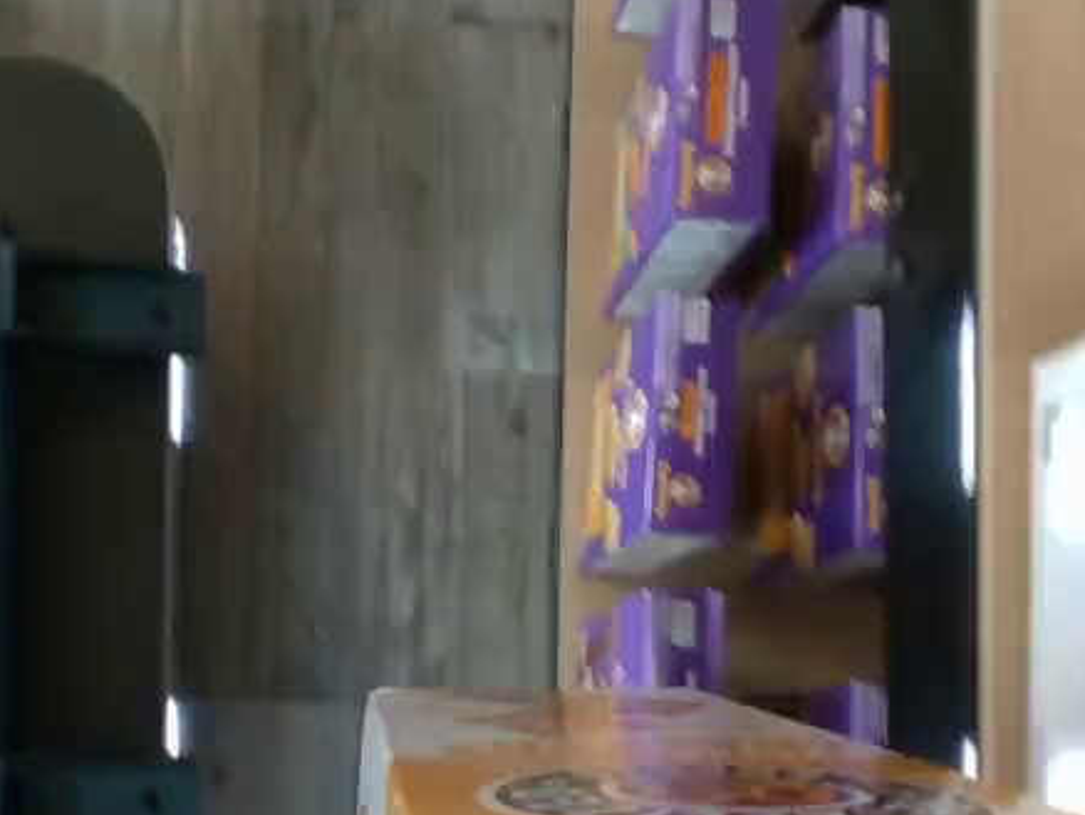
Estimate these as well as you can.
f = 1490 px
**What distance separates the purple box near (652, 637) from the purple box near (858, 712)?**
about 121 mm

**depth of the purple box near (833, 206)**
about 875 mm

